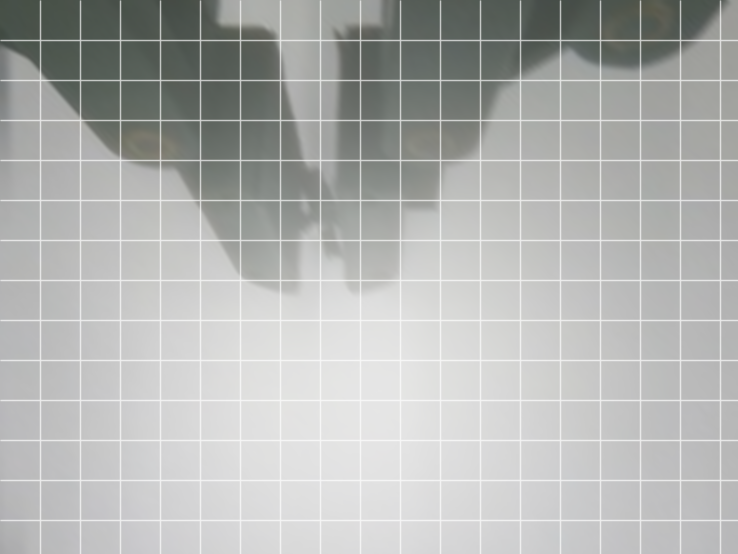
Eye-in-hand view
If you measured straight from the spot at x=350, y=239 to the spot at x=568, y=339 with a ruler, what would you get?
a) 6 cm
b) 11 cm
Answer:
a)
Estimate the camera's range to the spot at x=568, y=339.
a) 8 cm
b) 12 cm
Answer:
b)
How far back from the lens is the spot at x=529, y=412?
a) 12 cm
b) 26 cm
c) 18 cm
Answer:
a)
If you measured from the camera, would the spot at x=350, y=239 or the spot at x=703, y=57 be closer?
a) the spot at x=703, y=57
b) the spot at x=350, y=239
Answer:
b)
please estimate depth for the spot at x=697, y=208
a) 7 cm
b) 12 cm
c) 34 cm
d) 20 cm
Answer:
b)
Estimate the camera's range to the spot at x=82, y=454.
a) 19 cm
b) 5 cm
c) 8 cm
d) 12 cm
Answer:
d)
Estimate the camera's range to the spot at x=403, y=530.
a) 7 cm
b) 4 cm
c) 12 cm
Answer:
c)
